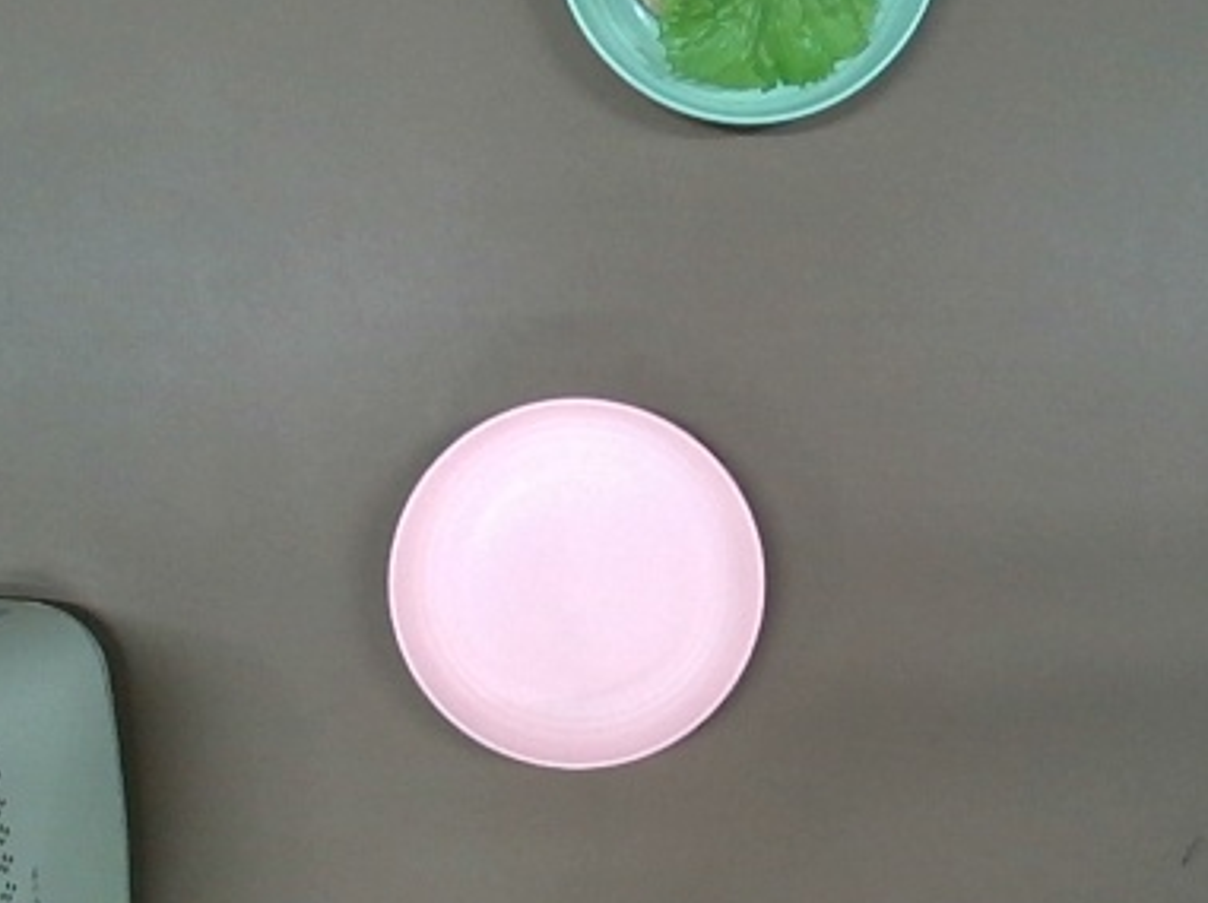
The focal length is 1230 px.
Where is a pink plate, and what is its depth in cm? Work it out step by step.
Pixel: (578, 556)
Opposite edges: (391, 584), (762, 584)
Apparent span = 762 - 391 = 371 px
Real span: about 19.8 cm
Distance = focal length * real span / apparent span = 1230 * 19.8 / 371 = 65.6 cm
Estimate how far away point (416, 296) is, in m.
0.66
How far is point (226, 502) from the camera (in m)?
0.67
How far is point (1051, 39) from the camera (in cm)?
64.6
